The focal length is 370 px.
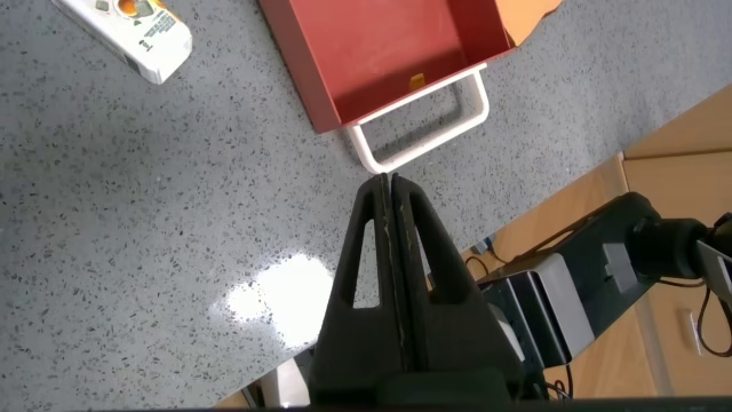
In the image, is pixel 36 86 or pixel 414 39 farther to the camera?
pixel 414 39

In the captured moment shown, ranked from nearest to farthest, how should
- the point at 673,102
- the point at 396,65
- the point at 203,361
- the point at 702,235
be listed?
the point at 203,361
the point at 396,65
the point at 702,235
the point at 673,102

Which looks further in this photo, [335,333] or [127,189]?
[127,189]

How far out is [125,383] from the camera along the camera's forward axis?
0.272 m

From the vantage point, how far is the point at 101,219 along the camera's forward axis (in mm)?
265

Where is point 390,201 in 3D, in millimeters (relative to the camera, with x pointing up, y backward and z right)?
(1, -104, 9)

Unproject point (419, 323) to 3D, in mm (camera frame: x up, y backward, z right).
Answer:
(-23, -71, 12)

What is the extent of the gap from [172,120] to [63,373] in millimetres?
195

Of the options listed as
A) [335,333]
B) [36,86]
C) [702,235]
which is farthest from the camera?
[702,235]

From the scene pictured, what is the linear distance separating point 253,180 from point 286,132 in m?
0.051

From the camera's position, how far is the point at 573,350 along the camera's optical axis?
498mm

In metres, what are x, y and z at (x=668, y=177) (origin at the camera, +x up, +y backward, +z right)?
(0.112, -1.531, 1.294)

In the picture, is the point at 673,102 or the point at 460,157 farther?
the point at 673,102

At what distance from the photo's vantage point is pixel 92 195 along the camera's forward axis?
0.262 meters

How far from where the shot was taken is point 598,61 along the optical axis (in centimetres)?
49.3

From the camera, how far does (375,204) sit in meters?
0.104

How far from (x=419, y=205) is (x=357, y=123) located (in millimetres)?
194

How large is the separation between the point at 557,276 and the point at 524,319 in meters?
0.074

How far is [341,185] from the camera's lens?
13.47 inches

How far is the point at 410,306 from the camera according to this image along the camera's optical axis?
0.076 meters

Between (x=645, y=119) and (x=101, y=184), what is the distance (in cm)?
67.9

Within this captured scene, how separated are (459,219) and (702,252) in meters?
0.338

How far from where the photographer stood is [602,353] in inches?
69.50
